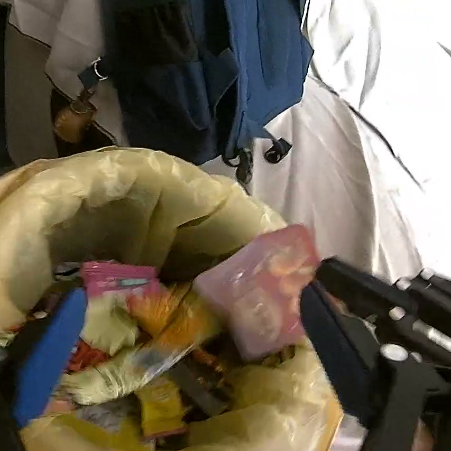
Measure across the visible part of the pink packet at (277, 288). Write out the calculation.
Physical span ≈ 6.3 cm
Edge pixels: (226, 323), (319, 261)
Span in the image = √((319 - 226)² + (323 - 261)²) = 112 px
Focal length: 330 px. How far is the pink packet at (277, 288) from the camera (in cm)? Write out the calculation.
Depth = focal length × physical span / span in the image = 330 × 6.3 / 112 = 18.6 cm
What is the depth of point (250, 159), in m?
0.32
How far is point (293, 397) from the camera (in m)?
0.17
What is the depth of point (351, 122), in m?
0.59
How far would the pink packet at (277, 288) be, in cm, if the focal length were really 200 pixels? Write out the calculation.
Depth = focal length × physical span / span in the image = 200 × 6.3 / 112 = 11.2 cm
